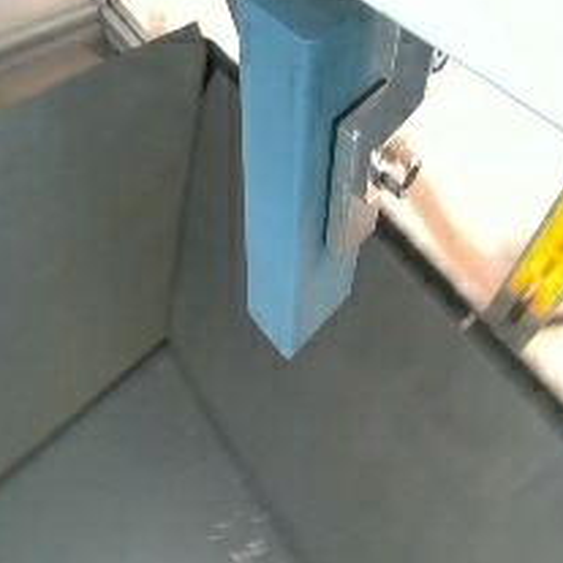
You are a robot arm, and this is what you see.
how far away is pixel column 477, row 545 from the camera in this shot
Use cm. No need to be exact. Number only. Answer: 30
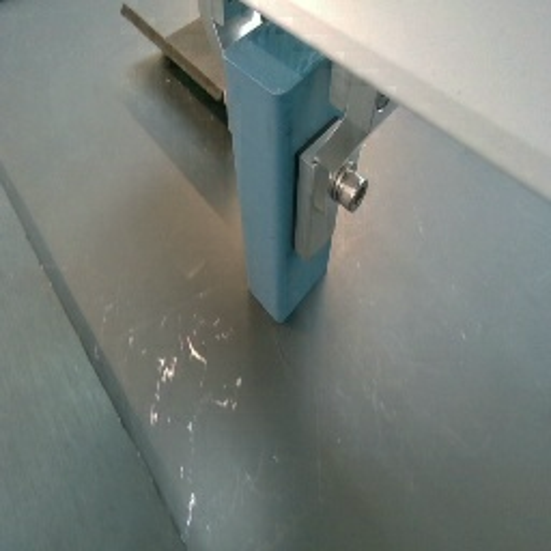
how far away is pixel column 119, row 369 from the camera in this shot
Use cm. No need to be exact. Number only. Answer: 17
